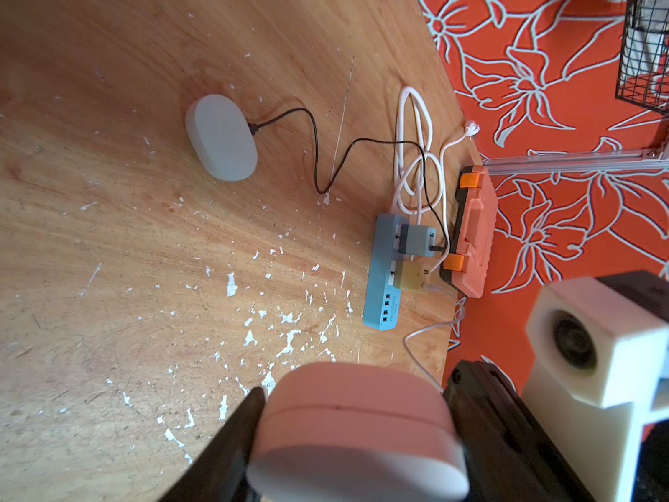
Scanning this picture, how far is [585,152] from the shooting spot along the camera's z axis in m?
0.68

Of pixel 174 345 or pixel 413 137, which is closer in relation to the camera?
pixel 174 345

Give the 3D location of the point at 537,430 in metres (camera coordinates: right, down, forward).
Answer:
(0.093, 0.077, 0.124)

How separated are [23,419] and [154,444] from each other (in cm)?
8.1

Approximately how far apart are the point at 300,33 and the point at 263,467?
33.4cm

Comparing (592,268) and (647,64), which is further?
(592,268)

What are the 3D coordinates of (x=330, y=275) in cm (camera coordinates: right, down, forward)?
(-0.2, 2.8, 35.4)

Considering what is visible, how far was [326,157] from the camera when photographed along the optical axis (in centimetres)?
32.9

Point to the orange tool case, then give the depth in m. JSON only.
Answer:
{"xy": [472, 234], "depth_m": 0.616}

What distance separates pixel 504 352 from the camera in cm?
69.8

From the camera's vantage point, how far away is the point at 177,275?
22.7 cm

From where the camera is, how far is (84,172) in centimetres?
18.3

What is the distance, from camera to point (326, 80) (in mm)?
316

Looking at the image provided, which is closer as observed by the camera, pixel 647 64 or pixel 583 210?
pixel 647 64

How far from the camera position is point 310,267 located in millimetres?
329

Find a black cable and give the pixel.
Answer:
(315, 142)

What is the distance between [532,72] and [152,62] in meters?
0.65

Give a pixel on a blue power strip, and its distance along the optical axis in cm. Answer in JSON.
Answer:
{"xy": [384, 269], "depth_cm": 39.8}

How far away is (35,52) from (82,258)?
0.11 metres

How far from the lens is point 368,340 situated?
43.2cm
